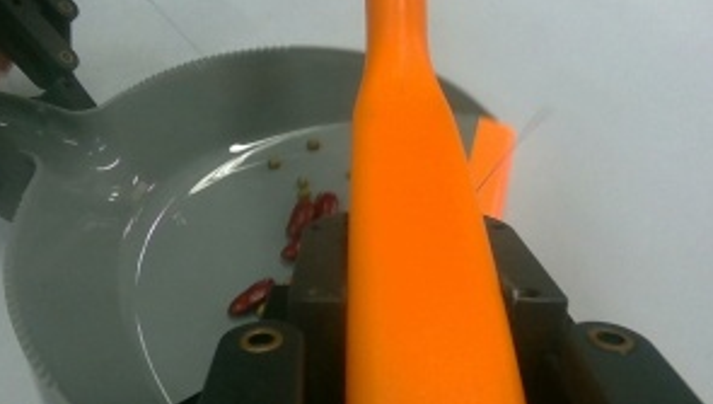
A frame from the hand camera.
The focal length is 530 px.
**Question:** Let me know the depth of the orange handle at pixel x=426, y=301. (Unit: millimetres) Just the number.
**Answer:** 76

**Question:** Let me know the depth of the pan at pixel x=146, y=289. (Unit: millimetres) Just the number.
**Answer:** 188

**Question:** Let me know the depth of the surface at x=694, y=247. (Unit: millimetres) Just the number.
**Answer:** 187

**Question:** Let me know the depth of the surface at x=88, y=119. (Unit: millimetres) Just the number.
**Answer:** 192

**Question:** Let me know the depth of the surface at x=209, y=330. (Unit: millimetres) Just the number.
**Answer:** 175

